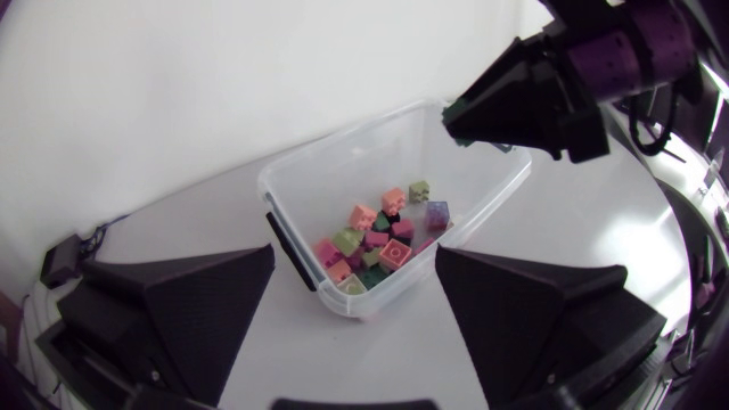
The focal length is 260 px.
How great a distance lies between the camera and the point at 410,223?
0.383 m

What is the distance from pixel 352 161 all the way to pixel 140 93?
0.454 metres

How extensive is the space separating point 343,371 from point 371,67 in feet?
1.954

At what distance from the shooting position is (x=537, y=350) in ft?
0.131

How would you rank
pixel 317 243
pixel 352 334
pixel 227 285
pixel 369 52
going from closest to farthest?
1. pixel 227 285
2. pixel 352 334
3. pixel 317 243
4. pixel 369 52

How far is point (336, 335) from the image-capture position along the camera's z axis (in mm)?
303

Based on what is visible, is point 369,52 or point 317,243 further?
point 369,52

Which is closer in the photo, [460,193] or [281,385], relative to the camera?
[281,385]

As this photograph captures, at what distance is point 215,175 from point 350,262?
0.410m

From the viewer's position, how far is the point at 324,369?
26.9 cm

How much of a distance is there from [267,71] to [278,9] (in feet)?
0.430

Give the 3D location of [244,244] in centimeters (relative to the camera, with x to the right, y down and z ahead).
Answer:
(-19.3, 10.3, 41.9)

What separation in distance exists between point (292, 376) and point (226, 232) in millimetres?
287

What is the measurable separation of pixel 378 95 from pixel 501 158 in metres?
0.393

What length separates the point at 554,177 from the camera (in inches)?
18.18

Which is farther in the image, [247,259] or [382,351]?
[382,351]

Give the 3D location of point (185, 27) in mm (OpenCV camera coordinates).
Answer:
(-311, -291, 334)

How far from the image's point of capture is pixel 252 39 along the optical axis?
1.355 ft

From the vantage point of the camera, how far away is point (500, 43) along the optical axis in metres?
0.649

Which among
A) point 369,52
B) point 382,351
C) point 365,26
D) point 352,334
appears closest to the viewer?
point 382,351

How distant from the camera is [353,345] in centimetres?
29.1

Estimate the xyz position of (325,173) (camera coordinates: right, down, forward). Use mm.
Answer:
(-36, -15, 320)

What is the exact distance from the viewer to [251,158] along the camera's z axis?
58.6cm
